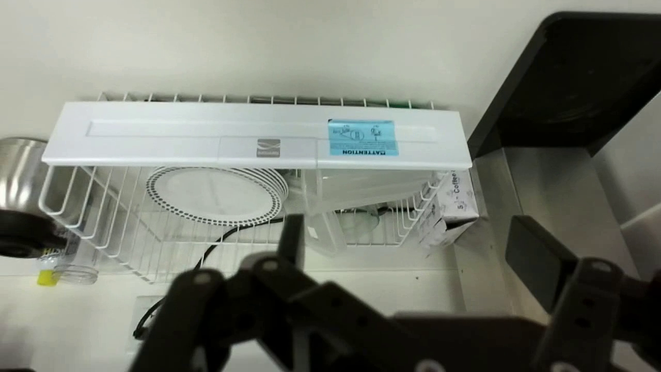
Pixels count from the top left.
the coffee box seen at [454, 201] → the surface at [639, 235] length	306 mm.
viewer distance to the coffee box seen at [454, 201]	651 mm.
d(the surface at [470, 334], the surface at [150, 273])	880 mm.
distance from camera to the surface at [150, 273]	837 mm.
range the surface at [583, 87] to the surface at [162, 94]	612 mm.
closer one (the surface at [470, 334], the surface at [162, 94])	The surface at [470, 334].
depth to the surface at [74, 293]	851 mm.
